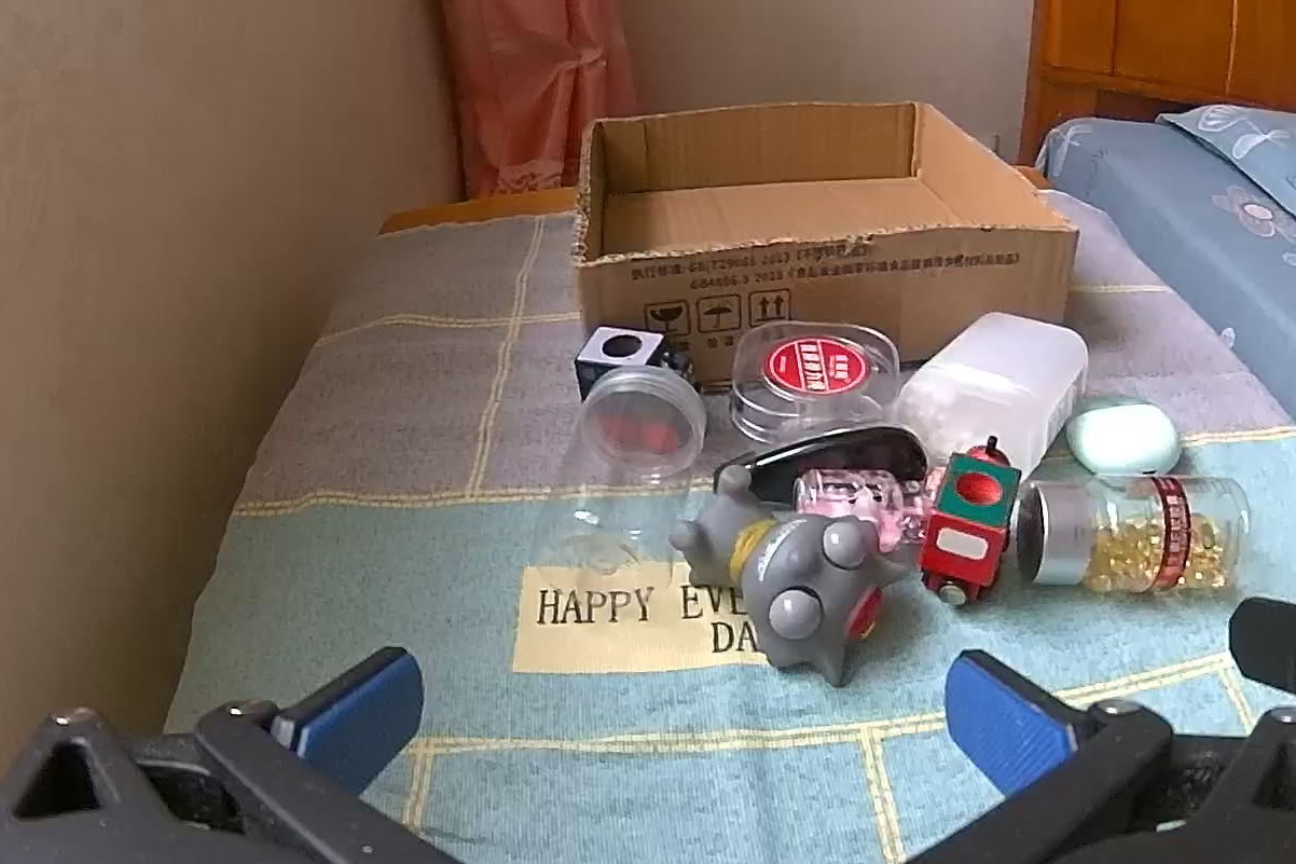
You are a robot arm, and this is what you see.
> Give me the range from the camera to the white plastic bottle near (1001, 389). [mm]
320 mm
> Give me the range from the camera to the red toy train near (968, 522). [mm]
262 mm
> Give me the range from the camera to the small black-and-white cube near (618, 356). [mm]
361 mm
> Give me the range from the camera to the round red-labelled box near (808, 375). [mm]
343 mm
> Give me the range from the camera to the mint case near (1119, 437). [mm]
330 mm
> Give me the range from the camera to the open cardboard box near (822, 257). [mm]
358 mm
